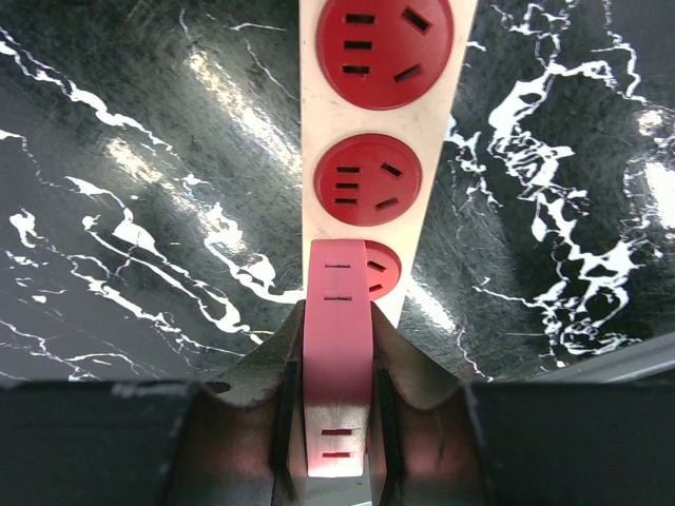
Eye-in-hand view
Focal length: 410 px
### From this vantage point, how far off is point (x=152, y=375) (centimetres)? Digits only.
28.1

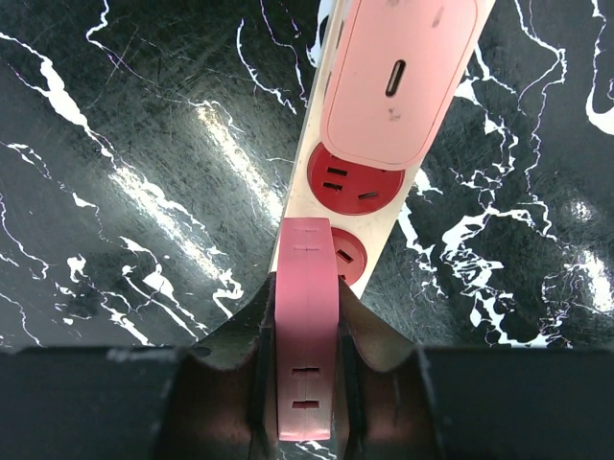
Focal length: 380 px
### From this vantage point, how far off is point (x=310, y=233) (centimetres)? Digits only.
13.2

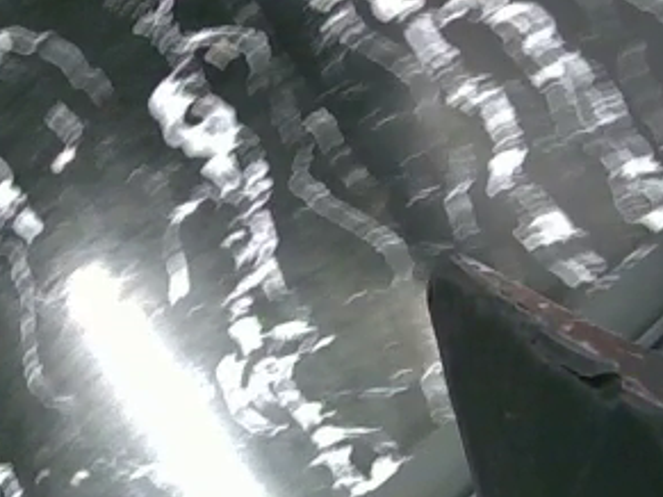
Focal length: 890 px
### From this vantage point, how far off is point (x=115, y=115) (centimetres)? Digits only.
38.5

